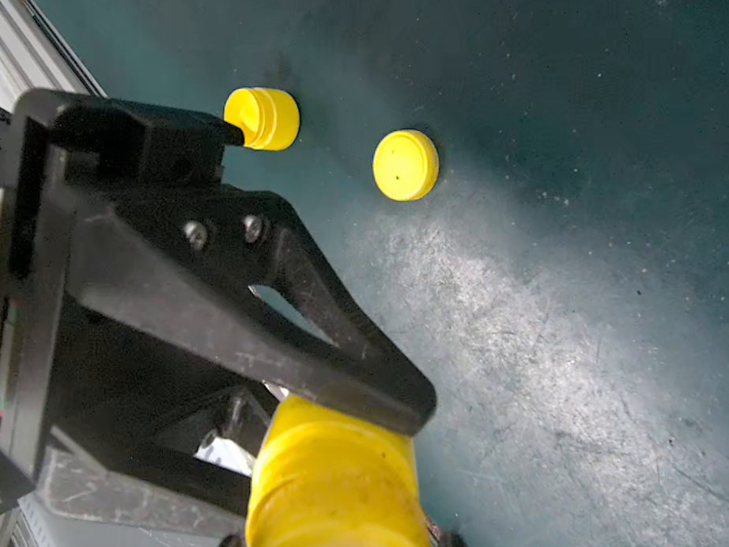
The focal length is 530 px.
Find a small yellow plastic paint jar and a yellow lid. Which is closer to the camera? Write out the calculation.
Small yellow plastic paint jar: pixel (339, 542), depth ≈ 8.2 cm
Yellow lid: pixel (407, 153), depth ≈ 26.9 cm
Compare the depths: 8.2 < 26.9
Closer to the camera: small yellow plastic paint jar
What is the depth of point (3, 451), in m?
0.124
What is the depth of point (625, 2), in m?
0.214
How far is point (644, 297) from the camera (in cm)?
22.2
